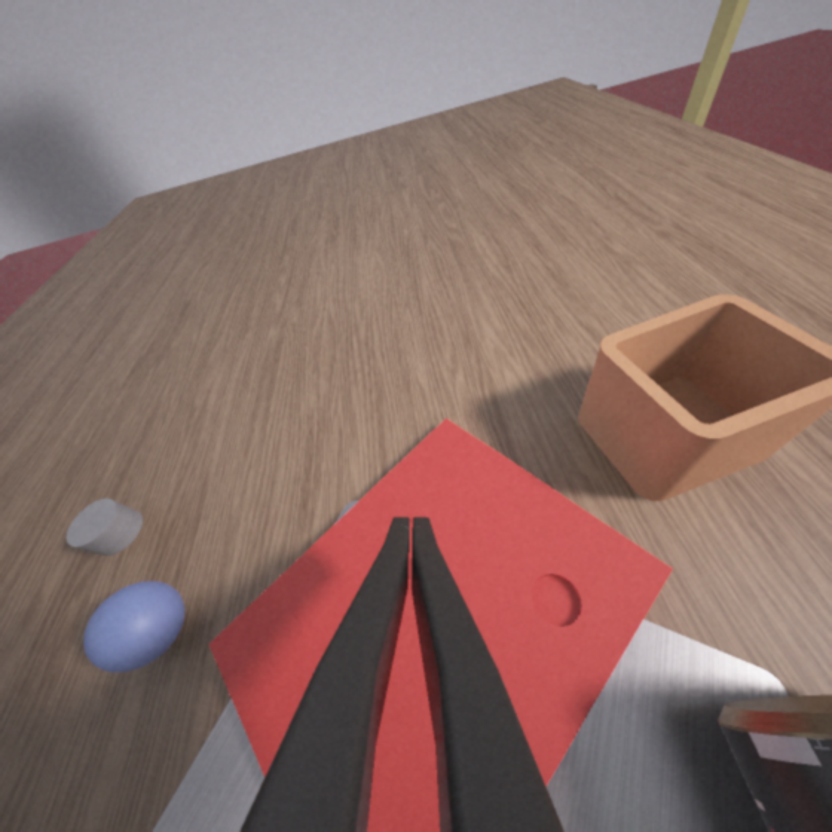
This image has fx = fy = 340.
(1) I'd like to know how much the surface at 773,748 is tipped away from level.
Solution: 69°
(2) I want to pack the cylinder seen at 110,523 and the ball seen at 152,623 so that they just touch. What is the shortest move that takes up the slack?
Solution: 5.7 cm
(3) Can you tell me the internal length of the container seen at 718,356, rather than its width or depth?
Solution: 7.2 cm
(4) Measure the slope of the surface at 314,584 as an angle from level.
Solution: 0°
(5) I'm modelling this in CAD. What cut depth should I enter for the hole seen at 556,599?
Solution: 0.5 cm
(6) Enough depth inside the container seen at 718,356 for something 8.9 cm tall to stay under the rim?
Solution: No
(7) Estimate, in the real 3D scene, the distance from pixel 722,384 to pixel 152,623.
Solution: 35.4 cm
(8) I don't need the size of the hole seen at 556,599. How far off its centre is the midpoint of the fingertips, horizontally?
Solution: 6.4 cm
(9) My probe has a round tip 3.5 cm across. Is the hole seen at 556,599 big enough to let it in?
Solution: No
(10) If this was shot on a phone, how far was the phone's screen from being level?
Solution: 39°
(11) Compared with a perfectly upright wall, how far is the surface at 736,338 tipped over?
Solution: 0°
